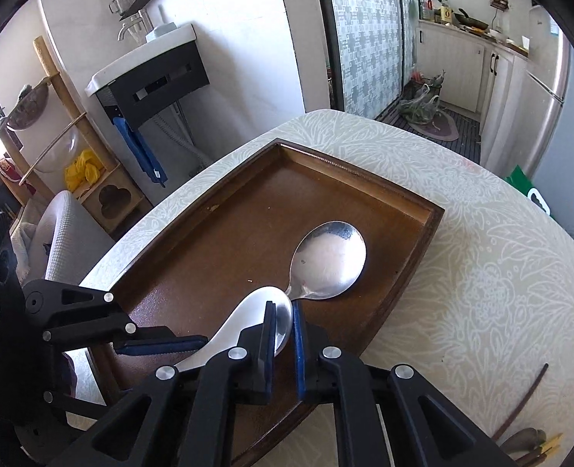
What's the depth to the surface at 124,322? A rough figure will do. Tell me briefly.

4 inches.

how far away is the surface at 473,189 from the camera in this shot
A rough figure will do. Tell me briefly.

It's about 7 inches away.

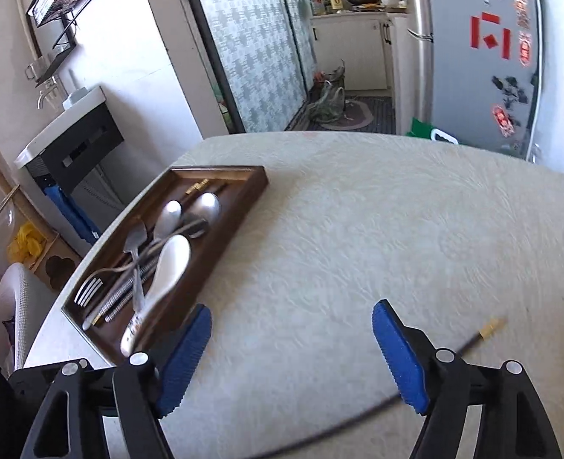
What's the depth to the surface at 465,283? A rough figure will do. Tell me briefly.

7 inches.

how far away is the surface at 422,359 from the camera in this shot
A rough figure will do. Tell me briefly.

It's about 3 inches away.

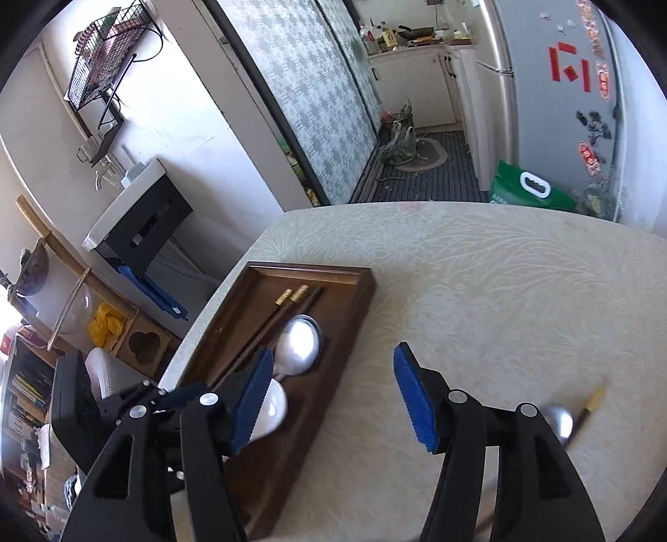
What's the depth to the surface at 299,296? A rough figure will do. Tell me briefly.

11 inches.

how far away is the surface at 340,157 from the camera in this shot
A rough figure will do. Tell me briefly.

It's about 43 inches away.

